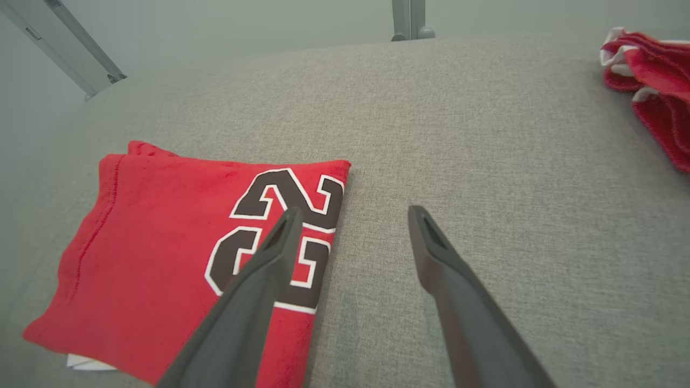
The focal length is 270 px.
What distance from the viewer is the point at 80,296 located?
19.2cm

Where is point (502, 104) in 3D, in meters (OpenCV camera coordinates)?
(0.137, -0.076, 0.225)

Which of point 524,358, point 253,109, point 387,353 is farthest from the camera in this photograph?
point 253,109

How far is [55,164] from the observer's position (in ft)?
1.15

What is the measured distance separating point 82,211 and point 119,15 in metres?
0.81

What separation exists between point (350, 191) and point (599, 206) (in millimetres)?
161

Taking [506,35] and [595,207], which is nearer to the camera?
[595,207]

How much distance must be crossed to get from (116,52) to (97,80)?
127 mm

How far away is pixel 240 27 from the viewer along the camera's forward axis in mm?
707

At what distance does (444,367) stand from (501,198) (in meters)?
0.11

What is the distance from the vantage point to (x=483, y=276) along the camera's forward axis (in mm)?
153

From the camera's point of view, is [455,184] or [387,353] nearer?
[387,353]

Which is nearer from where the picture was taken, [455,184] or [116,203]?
[455,184]

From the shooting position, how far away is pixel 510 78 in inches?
9.67

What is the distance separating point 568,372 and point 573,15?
27.87 inches

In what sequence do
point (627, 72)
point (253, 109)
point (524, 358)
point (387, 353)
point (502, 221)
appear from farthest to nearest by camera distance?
1. point (253, 109)
2. point (627, 72)
3. point (502, 221)
4. point (387, 353)
5. point (524, 358)

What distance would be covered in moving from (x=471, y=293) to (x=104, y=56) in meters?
1.27

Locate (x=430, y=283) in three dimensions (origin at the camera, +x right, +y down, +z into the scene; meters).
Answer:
(0.028, 0.029, 0.084)

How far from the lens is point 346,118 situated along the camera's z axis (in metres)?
0.25

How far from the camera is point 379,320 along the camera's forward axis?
6.06 inches

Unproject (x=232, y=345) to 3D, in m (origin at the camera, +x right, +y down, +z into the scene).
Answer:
(-0.025, 0.034, 0.058)

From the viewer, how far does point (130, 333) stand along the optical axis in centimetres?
16.5

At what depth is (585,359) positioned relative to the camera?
0.12m
